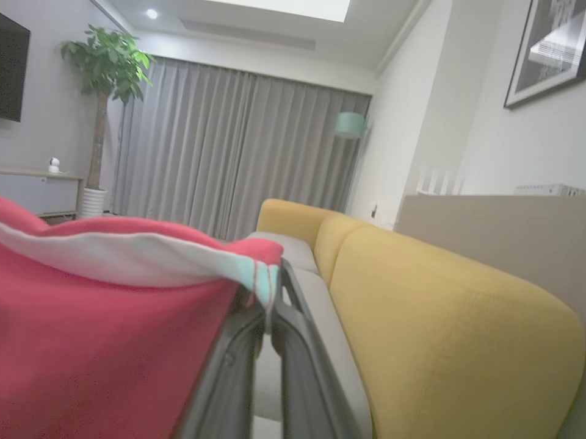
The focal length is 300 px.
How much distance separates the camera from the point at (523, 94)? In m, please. About 1.42 m.
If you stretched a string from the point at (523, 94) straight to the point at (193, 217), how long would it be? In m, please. About 3.45 m.
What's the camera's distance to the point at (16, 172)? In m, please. About 2.03 m.
